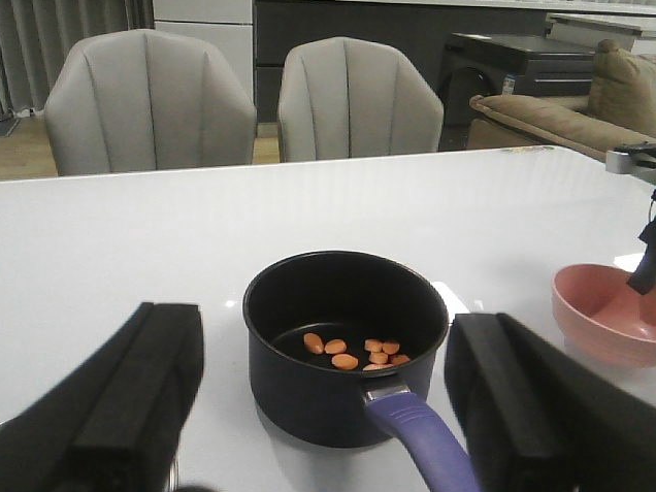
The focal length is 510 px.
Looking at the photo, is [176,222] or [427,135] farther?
[427,135]

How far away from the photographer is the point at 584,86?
2.05 meters

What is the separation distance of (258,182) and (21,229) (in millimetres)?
350

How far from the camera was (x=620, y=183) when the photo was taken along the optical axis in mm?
968

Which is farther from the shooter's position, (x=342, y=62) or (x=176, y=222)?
(x=342, y=62)

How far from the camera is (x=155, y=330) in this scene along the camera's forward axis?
0.10 m

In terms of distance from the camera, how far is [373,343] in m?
0.49

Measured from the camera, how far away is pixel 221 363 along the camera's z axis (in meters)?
0.47

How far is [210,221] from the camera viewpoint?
0.72m

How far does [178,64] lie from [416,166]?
0.66m

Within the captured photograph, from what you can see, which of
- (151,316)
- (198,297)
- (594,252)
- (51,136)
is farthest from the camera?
(51,136)

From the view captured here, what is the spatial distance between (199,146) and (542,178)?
2.647ft

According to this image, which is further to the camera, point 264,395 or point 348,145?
point 348,145

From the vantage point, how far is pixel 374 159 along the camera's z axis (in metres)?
0.99

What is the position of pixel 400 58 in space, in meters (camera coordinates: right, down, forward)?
(0.203, -0.524, 1.405)

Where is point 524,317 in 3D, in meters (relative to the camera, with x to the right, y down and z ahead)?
(0.217, 0.078, 0.568)

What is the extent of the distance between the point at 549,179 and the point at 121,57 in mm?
983

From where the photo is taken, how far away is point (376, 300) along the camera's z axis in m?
0.49

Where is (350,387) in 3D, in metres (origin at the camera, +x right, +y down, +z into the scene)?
(0.015, 0.098, 0.360)

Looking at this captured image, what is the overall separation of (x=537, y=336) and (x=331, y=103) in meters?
1.34

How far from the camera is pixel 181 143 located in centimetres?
127.9

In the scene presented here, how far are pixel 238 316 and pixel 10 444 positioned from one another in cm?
46.6

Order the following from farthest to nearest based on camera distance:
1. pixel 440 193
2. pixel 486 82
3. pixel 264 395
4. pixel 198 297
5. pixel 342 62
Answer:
pixel 486 82 → pixel 342 62 → pixel 440 193 → pixel 198 297 → pixel 264 395
